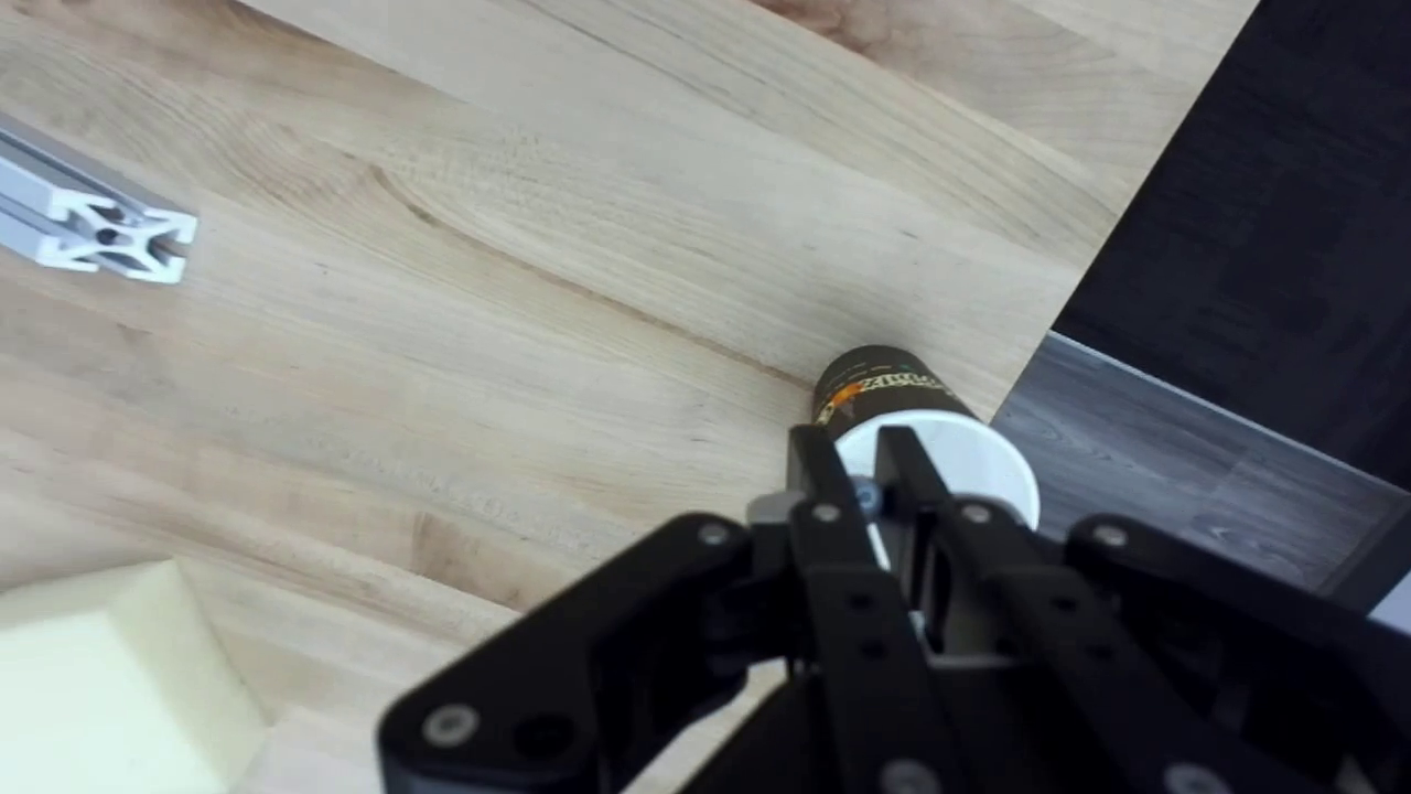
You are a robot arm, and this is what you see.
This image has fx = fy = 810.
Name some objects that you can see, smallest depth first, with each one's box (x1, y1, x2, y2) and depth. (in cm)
aluminum extrusion profile: [0, 115, 198, 285], 34.3 cm
pale yellow foam block: [0, 562, 266, 794], 42.8 cm

